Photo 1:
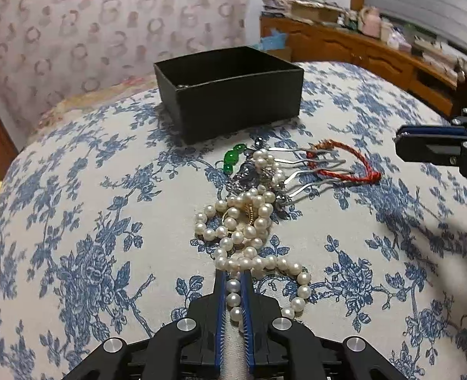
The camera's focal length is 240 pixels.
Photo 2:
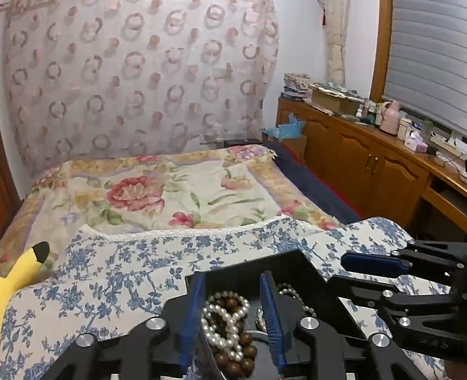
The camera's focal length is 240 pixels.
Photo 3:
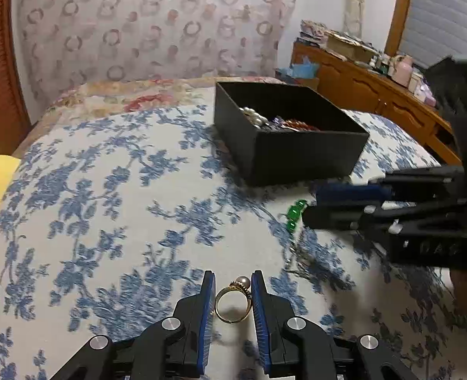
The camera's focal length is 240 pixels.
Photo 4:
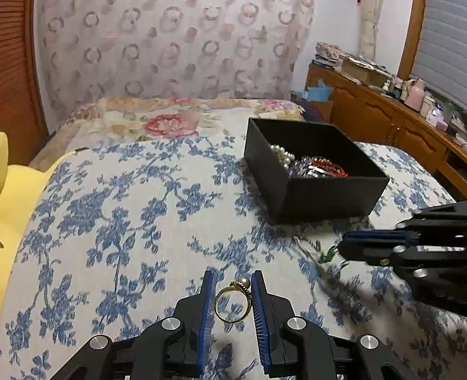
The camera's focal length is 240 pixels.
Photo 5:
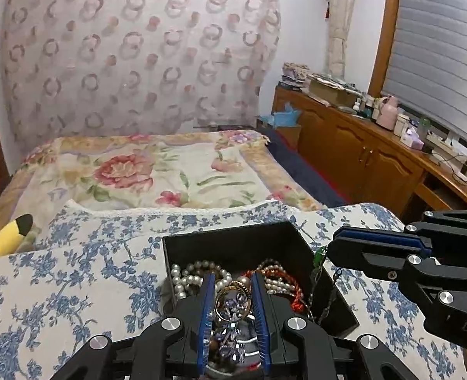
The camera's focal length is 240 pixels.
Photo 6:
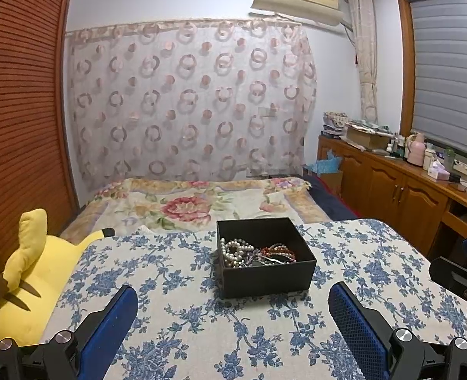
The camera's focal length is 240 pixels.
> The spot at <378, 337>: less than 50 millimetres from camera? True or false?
false
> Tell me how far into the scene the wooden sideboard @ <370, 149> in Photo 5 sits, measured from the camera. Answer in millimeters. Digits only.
1301
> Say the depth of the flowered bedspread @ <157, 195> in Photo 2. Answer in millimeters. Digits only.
947
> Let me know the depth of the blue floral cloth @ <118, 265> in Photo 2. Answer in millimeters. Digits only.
526
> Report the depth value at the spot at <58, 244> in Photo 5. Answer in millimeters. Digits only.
453
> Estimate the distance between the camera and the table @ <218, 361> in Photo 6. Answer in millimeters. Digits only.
211
